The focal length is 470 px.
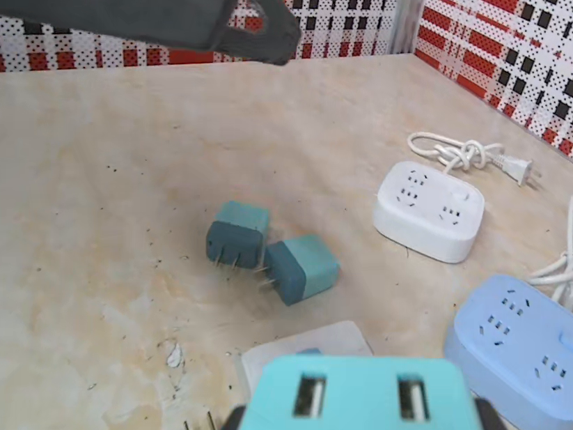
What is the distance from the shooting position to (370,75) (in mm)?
718

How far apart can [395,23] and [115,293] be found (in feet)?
2.33

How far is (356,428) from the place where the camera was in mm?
77

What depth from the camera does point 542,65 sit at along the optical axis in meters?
0.65

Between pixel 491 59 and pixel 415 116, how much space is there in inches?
8.61

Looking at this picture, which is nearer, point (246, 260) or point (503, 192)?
point (246, 260)

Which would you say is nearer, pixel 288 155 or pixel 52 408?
pixel 52 408

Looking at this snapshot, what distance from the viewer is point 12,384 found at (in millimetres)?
301

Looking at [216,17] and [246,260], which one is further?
[246,260]

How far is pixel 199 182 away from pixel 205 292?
0.13 meters

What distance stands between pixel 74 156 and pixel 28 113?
0.09m

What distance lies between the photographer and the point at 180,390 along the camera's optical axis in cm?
30.7

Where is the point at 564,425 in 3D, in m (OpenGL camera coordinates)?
(0.175, -0.122, -0.282)

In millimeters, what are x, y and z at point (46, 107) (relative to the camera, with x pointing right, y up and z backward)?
(-249, 110, -527)

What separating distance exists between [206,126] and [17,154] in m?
0.18

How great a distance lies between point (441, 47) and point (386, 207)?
524 mm

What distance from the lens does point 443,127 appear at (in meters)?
0.61

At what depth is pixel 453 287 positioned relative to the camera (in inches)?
15.42

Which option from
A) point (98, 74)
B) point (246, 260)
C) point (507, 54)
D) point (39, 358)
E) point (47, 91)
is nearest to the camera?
point (39, 358)

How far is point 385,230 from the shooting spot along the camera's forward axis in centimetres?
42.4

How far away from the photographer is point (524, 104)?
69.5 cm

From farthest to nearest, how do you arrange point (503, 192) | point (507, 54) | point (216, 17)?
1. point (507, 54)
2. point (503, 192)
3. point (216, 17)

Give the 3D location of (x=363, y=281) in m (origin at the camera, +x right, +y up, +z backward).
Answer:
(0.067, -0.050, -0.387)
